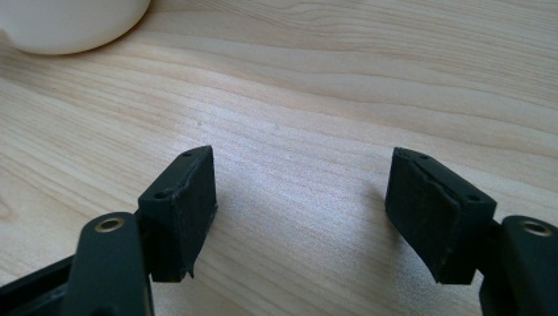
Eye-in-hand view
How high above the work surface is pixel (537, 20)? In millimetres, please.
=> It's 0mm up.
